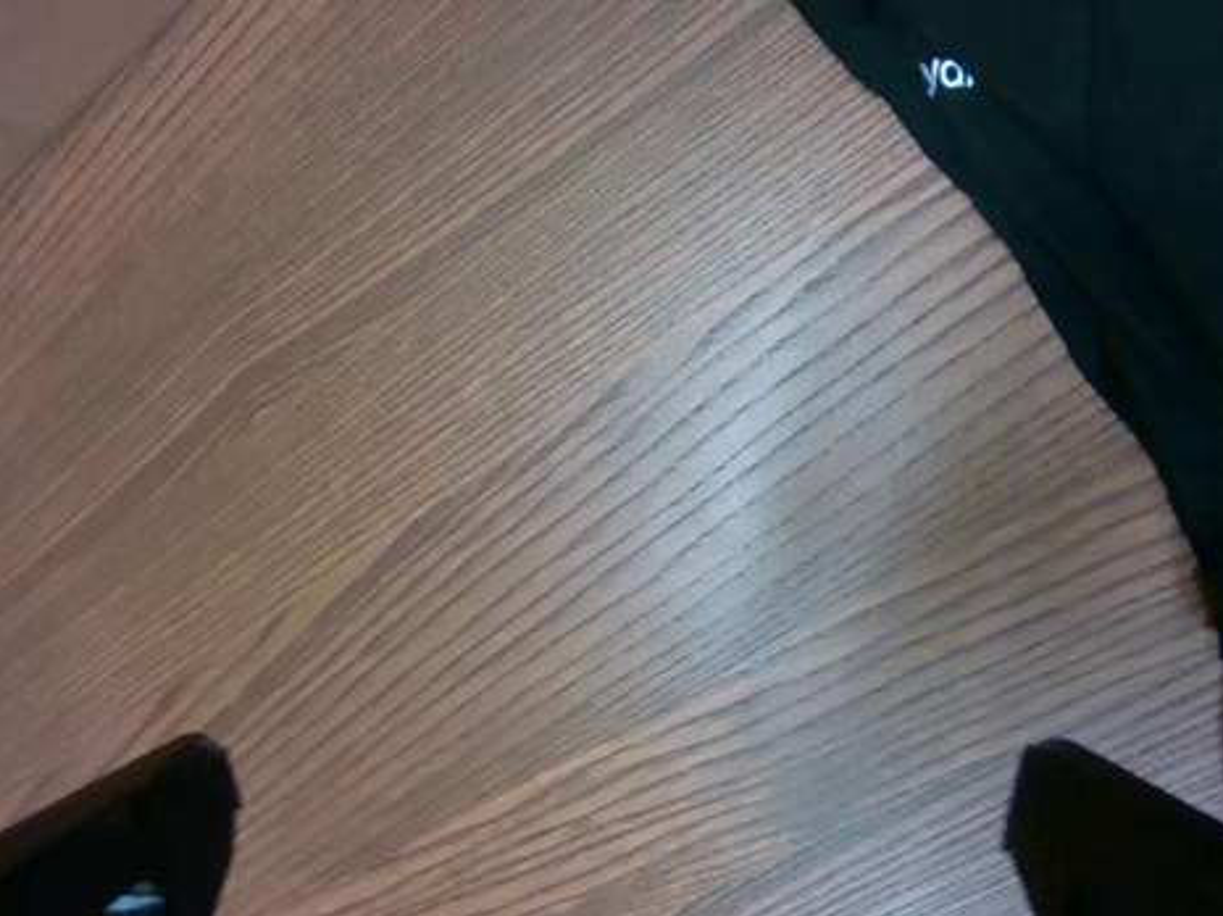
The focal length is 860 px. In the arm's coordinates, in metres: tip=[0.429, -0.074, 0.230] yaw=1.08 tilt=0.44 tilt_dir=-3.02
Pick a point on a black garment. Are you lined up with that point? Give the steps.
Black garment: pixel (1203, 148)
Spot straight below the gripper: (786, 518)
Gap right in the picture: about 0.126 m
Gap up in the picture: about 0.123 m
Picture right, in the arm's axes = (cos(yaw), sin(yaw)) = (cos(1.08), sin(1.08)) = (0.471, 0.882)
Picture up, in the arm's axes = (-sin(yaw), cos(yaw)) = (-0.882, 0.471)
Move = gap right * picture right + gap up * picture up = 0.126 * (0.471, 0.882) + 0.123 * (-0.882, 0.471) = (-0.049, 0.169) m
New position = tip + move = (0.429, -0.074) + (-0.049, 0.169) = (0.380, 0.095) m
Distance to move = sqrt((-0.049)^2 + 0.169^2) = 0.176 m
Lined up (within 0.02 m)? 0.176 >= 0.02, so no
